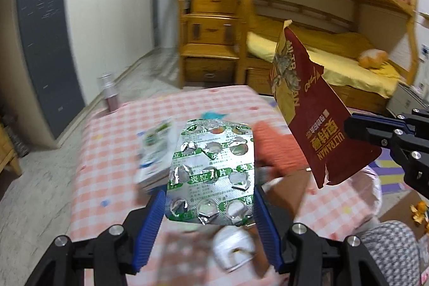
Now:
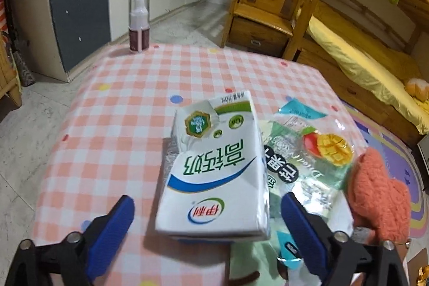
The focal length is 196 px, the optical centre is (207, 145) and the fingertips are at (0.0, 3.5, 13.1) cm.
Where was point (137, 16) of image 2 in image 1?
[106, 89]
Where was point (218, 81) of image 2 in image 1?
[166, 117]
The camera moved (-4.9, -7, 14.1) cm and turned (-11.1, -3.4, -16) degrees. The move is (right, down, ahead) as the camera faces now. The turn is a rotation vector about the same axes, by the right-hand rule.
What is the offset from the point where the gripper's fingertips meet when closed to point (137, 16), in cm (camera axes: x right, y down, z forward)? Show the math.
In image 1: (106, 89)
Lens distortion: too large to triangulate
Estimated depth ≈ 22.8 cm
Right of the camera ≈ -10.2 cm
Down from the camera ≈ -18.9 cm
Offset = (right, down, depth) - fingertips = (-10.2, -18.9, 22.8) - (0.0, 3.5, 13.1) = (-10.2, -22.4, 9.7) cm
Between the fingers? no
